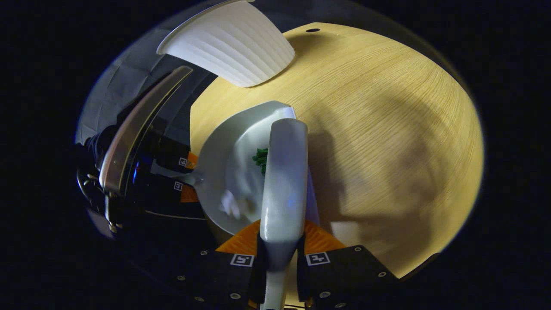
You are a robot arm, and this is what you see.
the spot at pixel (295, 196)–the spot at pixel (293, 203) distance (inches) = 0.2
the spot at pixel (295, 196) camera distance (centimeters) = 10.0
